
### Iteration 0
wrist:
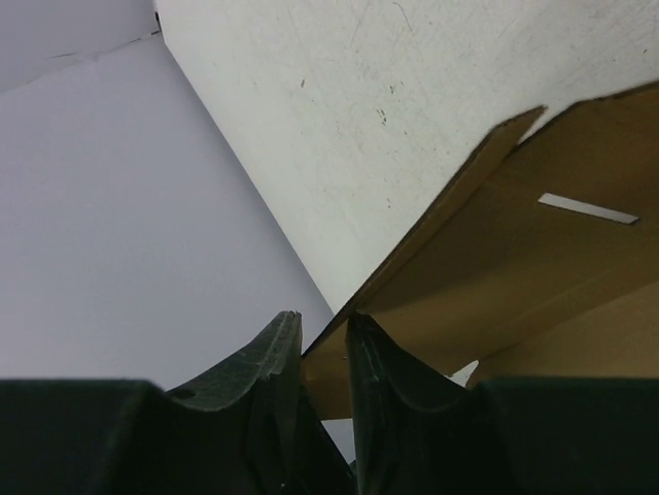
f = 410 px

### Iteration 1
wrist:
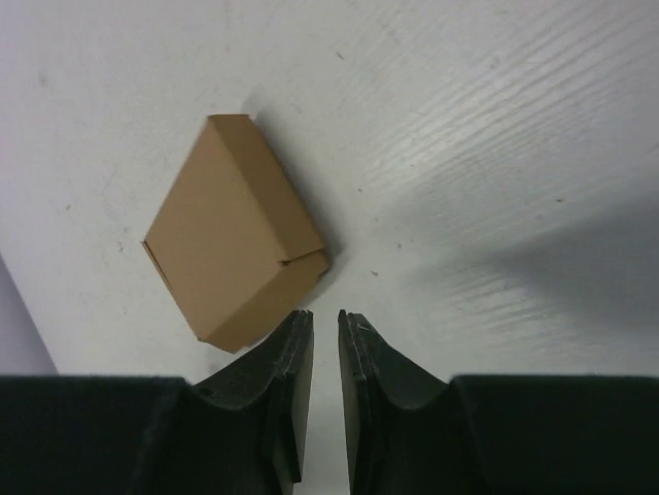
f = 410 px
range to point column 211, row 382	3 inches
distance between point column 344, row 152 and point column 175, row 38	5 inches
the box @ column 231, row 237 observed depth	8 inches
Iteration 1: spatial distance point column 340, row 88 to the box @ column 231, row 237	4 inches
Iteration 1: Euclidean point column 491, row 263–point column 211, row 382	5 inches
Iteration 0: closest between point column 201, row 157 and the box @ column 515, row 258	the box @ column 515, row 258
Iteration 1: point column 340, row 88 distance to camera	7 inches
